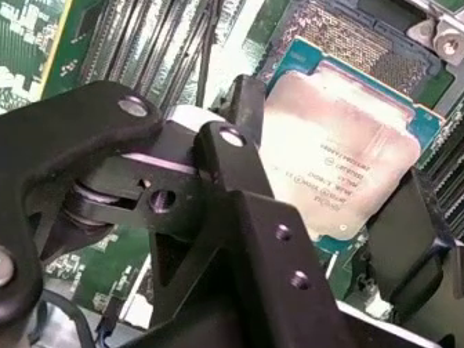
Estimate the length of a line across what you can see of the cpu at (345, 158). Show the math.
Real size ~ 4.2 cm
Edge pixels: (264, 106), (393, 190)
Size in pixels = sqrt((393 - 264)**2 + (190 - 106)**2) = 154 px
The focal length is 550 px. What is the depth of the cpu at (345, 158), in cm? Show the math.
Depth = focal length * real size / size in pixels = 550 * 4.2 / 154 = 15.0 cm
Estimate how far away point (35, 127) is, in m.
0.085
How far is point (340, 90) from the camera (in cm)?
13.6
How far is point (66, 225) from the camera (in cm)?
10.0
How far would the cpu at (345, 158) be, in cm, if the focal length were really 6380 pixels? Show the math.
Depth = focal length * real size / size in pixels = 6380 * 4.2 / 154 = 174.0 cm
